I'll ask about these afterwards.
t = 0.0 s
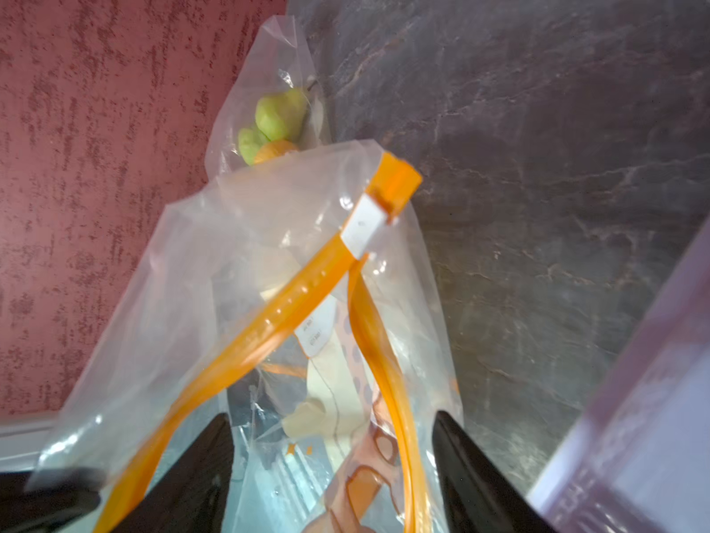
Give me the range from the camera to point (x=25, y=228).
approx. 468 mm
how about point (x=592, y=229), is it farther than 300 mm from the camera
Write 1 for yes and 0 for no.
0
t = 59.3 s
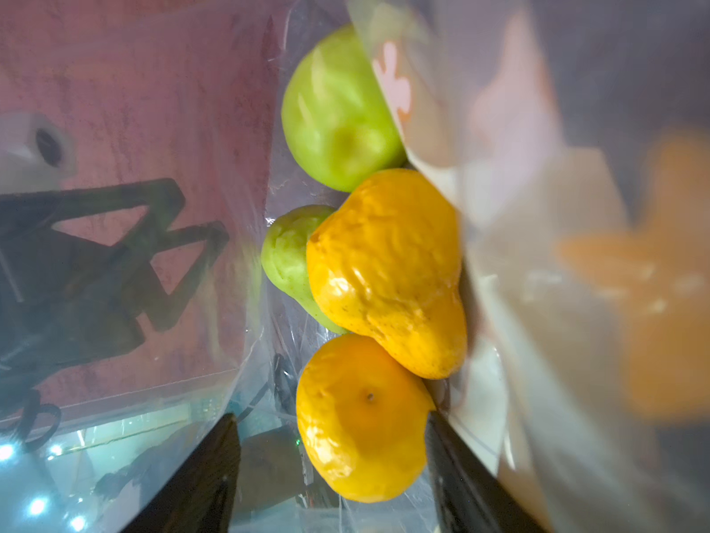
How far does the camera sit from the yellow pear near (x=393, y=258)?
approx. 105 mm
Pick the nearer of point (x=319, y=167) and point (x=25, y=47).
point (x=319, y=167)
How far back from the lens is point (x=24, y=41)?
approx. 271 mm
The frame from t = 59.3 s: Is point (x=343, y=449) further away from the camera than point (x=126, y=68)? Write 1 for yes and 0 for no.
0
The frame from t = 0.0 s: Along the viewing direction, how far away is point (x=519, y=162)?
approx. 217 mm
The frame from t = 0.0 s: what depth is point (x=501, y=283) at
approx. 218 mm
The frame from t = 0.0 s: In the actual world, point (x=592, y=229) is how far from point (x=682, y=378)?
approx. 76 mm
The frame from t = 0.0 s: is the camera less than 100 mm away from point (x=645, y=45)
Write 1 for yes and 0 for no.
0
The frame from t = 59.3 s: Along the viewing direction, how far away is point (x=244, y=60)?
approx. 373 mm
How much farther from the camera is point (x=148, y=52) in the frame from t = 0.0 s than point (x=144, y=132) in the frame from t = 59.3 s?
142 mm
